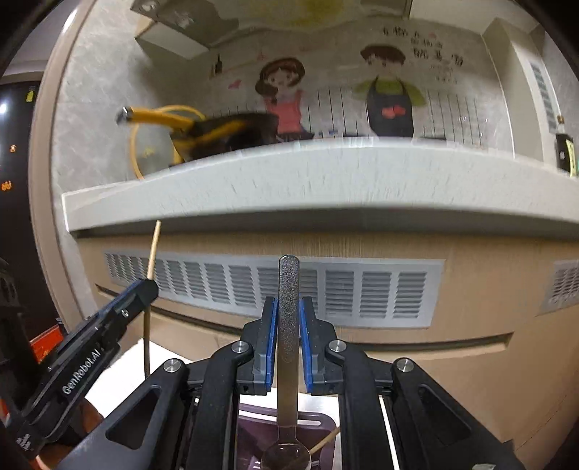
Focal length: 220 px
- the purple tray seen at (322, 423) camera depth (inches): 6.1
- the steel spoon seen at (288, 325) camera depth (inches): 4.7
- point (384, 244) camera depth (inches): 7.8
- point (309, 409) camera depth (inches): 9.9
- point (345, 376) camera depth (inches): 2.5
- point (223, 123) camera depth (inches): 18.6
